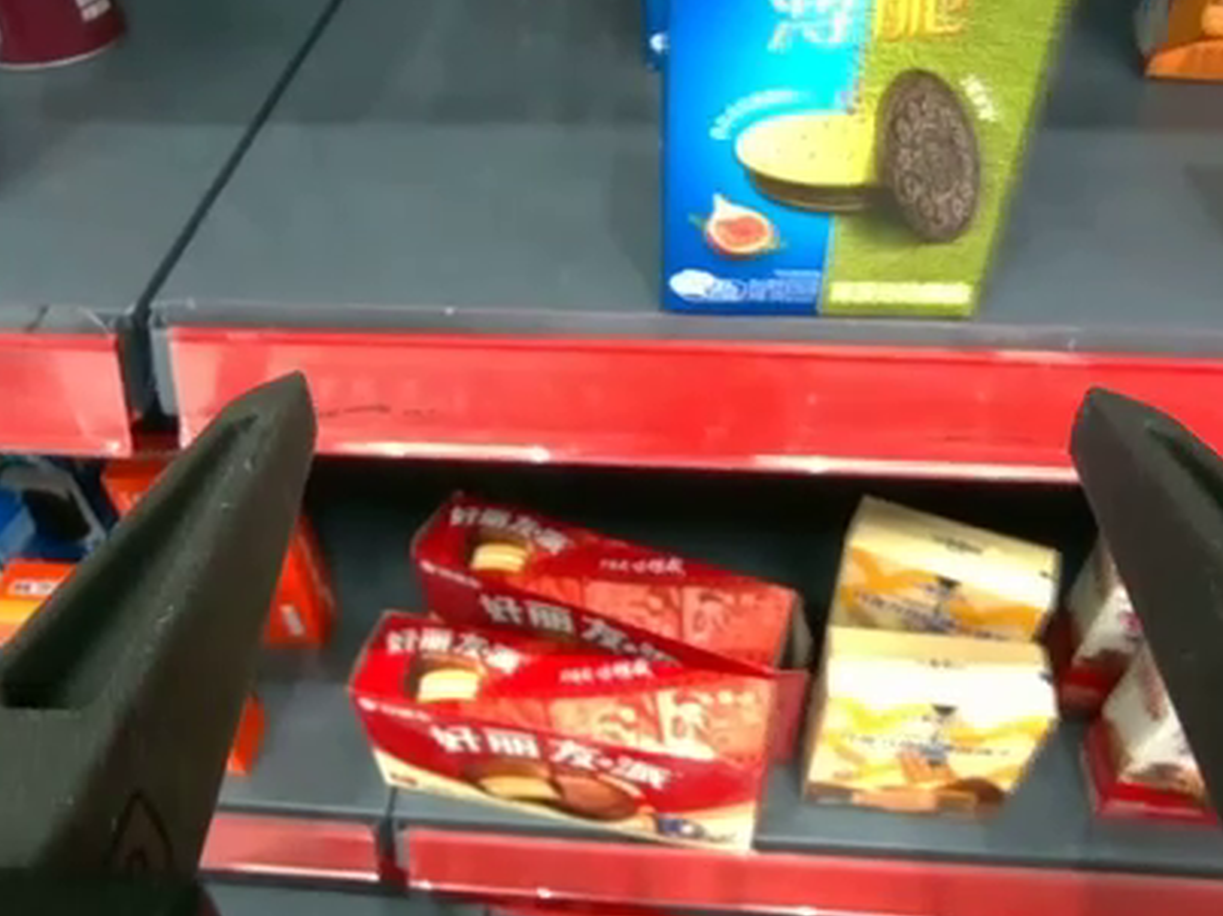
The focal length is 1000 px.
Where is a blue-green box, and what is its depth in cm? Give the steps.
Location: (860, 95)
Opposite edges: (663, 107), (1039, 107)
Size in pixels = 1039 − 663 = 376 px
Actual size ≈ 9.8 cm
Depth = focal length × actual size / size in pixels = 1000 × 9.8 / 376 = 26.1 cm
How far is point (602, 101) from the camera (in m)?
0.407
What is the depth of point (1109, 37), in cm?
43.7
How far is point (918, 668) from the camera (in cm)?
53.3
